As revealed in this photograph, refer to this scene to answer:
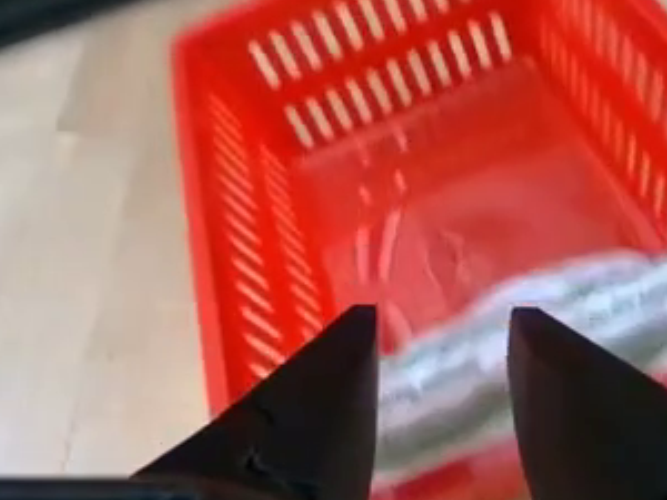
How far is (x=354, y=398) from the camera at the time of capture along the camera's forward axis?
76mm

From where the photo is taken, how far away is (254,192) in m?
0.203

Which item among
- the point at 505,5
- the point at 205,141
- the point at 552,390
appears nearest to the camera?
the point at 552,390

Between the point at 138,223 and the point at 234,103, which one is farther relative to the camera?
the point at 138,223

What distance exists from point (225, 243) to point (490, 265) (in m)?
0.075

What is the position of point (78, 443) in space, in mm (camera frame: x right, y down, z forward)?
(-75, 57, 221)

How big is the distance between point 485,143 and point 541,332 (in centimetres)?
13.5

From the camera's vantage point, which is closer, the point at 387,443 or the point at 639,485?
the point at 639,485

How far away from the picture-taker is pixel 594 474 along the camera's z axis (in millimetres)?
73

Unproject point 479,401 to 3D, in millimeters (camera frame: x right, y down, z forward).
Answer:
(30, 31, 146)

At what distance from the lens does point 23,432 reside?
233 mm

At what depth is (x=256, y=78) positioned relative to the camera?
0.221 m

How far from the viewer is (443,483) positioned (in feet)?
0.417

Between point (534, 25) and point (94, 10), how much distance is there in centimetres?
23.4

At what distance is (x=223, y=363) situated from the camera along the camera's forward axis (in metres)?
0.140

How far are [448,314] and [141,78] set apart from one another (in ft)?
0.622

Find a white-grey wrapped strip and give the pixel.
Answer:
(576,321)

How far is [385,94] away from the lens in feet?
0.764
